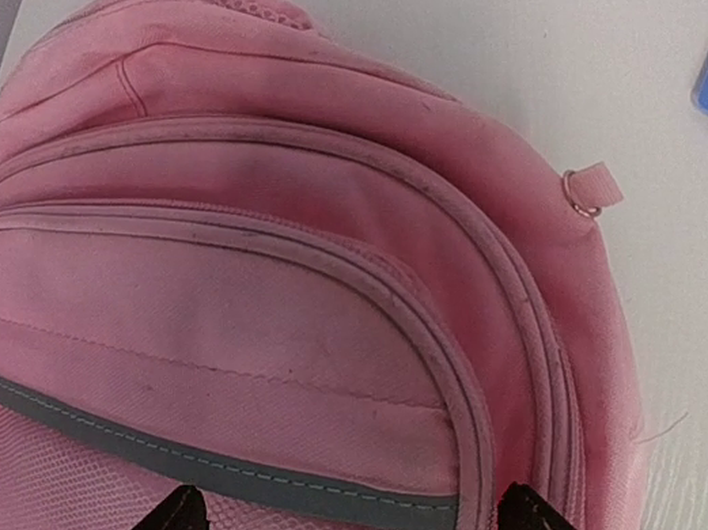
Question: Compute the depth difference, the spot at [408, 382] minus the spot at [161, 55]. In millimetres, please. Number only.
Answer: -28

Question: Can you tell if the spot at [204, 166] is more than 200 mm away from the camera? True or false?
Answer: False

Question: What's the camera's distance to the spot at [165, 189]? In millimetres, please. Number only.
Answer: 122

